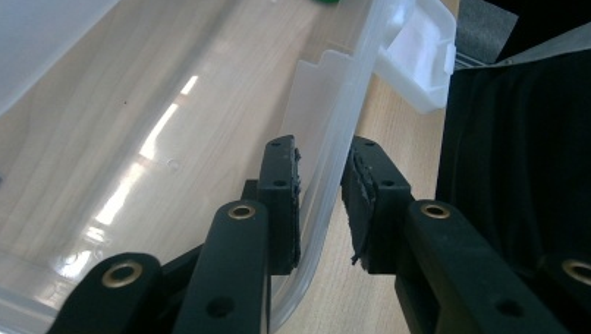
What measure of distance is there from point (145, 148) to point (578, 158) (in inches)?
10.43

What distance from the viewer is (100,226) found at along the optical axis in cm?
16.0

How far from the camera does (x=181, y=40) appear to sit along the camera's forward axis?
0.22m

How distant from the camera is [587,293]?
52mm

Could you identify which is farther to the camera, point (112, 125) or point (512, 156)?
point (512, 156)

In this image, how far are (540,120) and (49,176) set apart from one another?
318 millimetres

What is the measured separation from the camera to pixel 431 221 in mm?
69

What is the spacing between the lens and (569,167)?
19.8 cm

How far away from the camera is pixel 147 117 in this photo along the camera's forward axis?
0.19 metres

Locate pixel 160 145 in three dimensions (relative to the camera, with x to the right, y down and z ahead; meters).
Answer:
(-0.079, -0.012, 0.185)

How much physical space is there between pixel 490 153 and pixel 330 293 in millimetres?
159

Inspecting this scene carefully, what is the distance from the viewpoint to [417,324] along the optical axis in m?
0.07

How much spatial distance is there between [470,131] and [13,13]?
0.33 meters

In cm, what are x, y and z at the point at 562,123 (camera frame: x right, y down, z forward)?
(18.5, -3.0, 21.9)

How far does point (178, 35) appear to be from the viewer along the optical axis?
0.736 ft

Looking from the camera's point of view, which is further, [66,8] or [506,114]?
[506,114]

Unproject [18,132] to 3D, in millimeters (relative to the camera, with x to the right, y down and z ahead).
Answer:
(-154, -19, 174)

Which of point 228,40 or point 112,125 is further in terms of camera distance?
point 228,40

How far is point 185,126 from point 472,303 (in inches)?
7.06

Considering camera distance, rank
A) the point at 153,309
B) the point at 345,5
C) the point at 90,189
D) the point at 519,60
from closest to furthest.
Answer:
the point at 153,309 → the point at 90,189 → the point at 345,5 → the point at 519,60

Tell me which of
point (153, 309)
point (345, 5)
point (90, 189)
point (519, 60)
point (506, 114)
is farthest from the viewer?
point (519, 60)

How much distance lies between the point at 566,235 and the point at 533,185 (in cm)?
3.6

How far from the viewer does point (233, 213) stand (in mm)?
74
